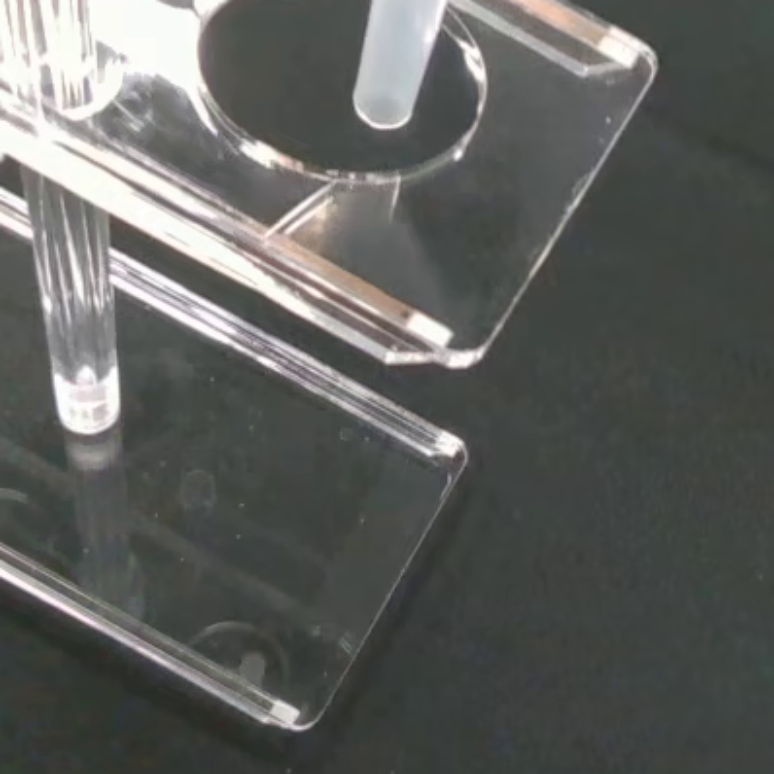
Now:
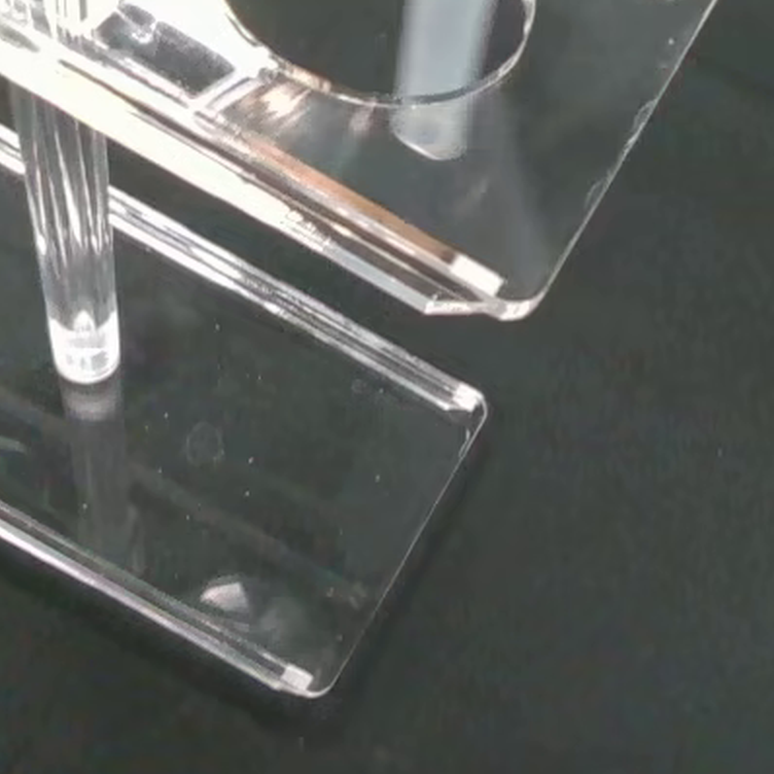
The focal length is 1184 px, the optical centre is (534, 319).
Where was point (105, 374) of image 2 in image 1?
[106, 425]
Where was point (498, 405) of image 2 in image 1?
[479, 450]
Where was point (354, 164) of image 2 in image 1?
[323, 233]
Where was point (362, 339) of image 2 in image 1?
[350, 390]
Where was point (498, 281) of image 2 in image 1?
[448, 333]
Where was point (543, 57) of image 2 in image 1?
[494, 134]
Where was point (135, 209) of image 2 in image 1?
[135, 269]
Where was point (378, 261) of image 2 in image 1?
[344, 318]
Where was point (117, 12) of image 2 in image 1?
[115, 103]
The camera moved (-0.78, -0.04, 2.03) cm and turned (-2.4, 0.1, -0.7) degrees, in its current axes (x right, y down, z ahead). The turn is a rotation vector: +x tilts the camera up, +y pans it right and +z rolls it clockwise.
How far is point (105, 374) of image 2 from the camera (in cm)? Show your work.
Match in image 1: (106, 425)
Lens distortion: small
Without the rotation = (106, 425) rotated by (2.4, -0.1, 0.7) degrees = (104, 370)
Parallax in y = 370 − 374 = -4 px, too small to triangulate
Depth ≈ 31.8 cm
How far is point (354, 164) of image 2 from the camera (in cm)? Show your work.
Match in image 1: (323, 233)
Lens distortion: small
Without the rotation = (323, 233) rotated by (2.4, -0.1, 0.7) degrees = (321, 180)
Parallax in x = 321 − 354 = -33 px
Pixels from centre = 321 − 534 = -213 px
Depth = (focal length × move right − pixels from centre × move ahead) ÷ parallax = (1184 × (-0.78) − (-213) × 2.03) ÷ (-33) = (-923.52 − (-432.39)) ÷ (-33) = -491.13 ÷ (-33) = 14.9 cm
